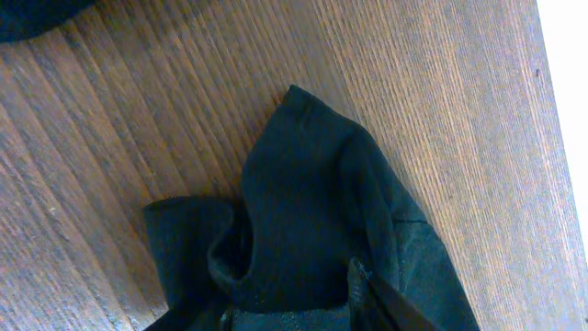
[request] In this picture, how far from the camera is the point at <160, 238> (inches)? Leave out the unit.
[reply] 3.4
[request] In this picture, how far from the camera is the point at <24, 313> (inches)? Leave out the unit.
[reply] 3.0
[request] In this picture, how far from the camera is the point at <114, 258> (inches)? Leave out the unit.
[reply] 3.4
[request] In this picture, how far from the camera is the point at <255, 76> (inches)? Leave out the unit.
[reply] 4.0
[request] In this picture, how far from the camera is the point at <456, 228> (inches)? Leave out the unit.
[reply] 5.9
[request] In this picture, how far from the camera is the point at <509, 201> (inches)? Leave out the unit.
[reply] 6.7
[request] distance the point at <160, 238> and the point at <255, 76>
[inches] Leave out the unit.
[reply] 2.3
